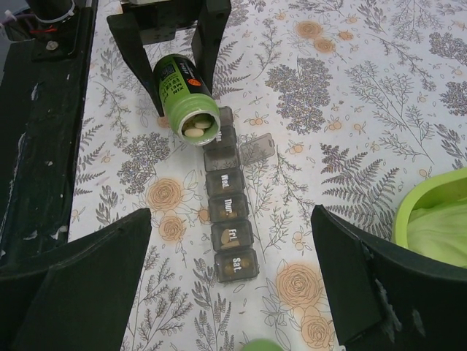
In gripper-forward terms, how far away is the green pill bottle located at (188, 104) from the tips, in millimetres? 133mm.
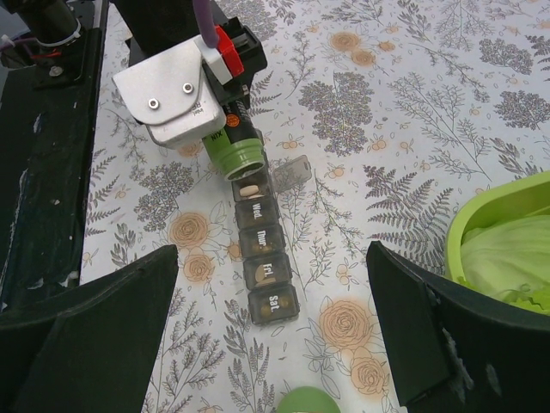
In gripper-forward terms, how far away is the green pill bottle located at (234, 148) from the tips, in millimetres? 144mm.
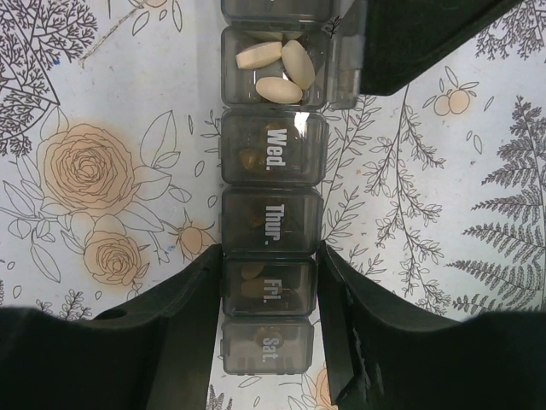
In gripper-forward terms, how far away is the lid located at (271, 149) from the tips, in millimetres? 15mm.
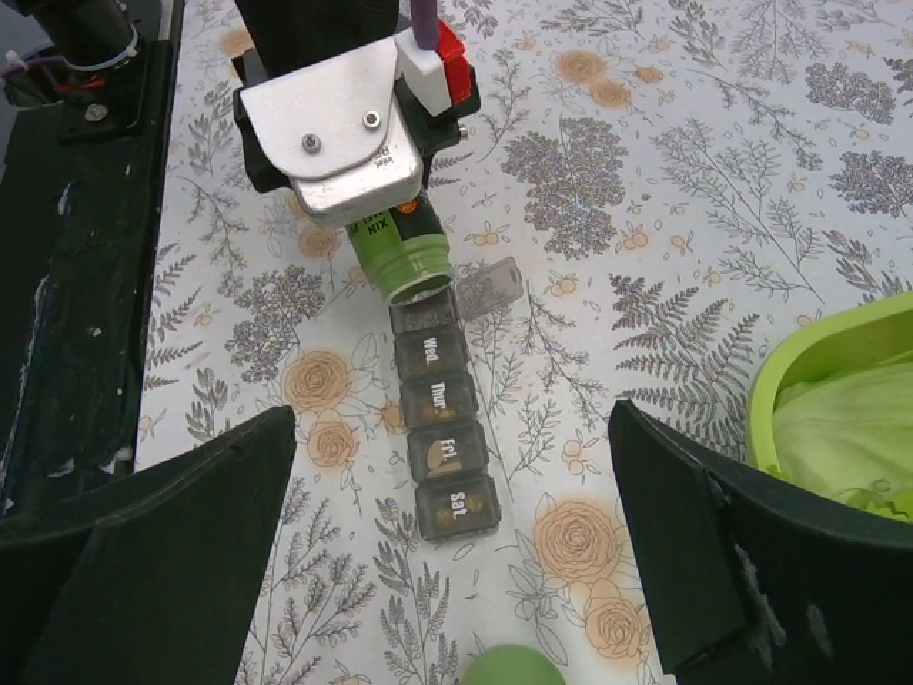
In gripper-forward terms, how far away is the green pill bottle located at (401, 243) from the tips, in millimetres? 144mm.
